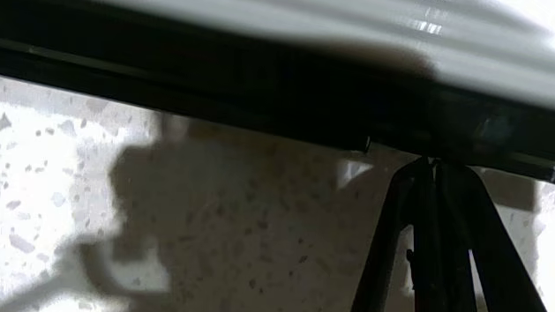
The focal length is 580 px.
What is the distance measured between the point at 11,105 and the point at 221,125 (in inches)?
2.12

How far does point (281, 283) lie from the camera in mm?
167

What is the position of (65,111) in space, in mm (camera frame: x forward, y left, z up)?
(165, 54, 11)

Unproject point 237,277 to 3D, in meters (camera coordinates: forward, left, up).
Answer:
(0.167, 0.011, -0.035)

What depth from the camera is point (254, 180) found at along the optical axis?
0.16 m

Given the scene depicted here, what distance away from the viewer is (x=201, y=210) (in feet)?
0.54

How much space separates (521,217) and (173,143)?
9.9cm

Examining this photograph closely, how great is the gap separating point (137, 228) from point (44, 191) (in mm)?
26

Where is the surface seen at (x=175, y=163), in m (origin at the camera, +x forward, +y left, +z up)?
(0.164, 0.027, -0.002)

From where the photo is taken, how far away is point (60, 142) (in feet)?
0.55

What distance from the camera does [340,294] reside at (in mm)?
166

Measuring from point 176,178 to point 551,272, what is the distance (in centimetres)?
11.1

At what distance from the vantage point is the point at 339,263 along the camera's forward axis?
16.4 cm

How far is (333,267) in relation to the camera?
0.540ft

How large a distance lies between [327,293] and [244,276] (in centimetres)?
2.4

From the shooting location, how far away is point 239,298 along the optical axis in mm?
168

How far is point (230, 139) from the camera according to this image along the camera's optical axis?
0.16 metres
